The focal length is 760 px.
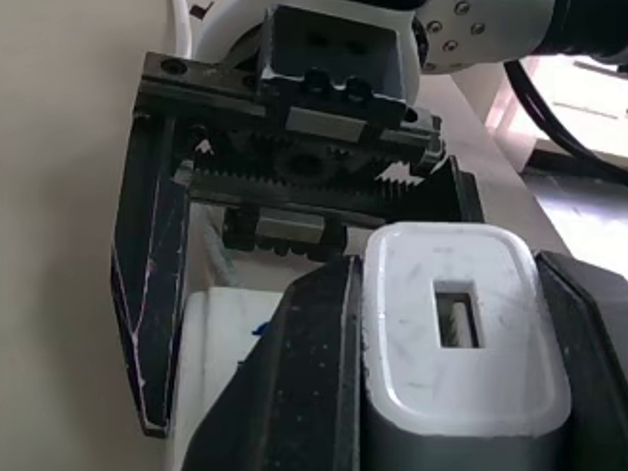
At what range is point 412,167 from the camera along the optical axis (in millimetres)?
191

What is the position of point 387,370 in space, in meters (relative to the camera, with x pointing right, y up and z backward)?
(0.008, -0.014, -0.078)

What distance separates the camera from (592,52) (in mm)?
312

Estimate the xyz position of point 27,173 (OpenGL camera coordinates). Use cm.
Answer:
(-8.5, 1.9, -23.1)

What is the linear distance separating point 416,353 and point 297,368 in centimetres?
1.5

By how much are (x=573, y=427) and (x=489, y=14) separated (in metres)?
0.231

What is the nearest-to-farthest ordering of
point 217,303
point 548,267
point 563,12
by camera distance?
point 548,267
point 217,303
point 563,12

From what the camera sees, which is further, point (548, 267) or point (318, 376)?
point (548, 267)

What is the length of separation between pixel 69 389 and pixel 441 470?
0.116 metres

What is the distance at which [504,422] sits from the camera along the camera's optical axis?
0.074 meters

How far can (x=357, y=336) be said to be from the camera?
0.257 ft

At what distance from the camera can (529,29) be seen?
290mm

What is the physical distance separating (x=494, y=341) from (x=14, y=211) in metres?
0.169

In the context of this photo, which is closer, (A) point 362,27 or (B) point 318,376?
(B) point 318,376

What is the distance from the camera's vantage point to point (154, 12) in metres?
0.358

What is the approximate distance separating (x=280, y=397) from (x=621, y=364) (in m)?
0.031

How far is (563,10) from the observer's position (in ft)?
0.940

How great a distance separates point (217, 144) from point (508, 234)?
9.9 centimetres

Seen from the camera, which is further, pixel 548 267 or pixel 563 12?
pixel 563 12

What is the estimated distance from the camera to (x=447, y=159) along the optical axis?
7.53 inches

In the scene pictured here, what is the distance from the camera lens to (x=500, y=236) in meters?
0.098

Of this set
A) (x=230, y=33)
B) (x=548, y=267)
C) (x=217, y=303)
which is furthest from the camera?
(x=230, y=33)

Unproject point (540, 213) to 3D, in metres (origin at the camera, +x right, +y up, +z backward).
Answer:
(0.088, 0.009, -0.289)
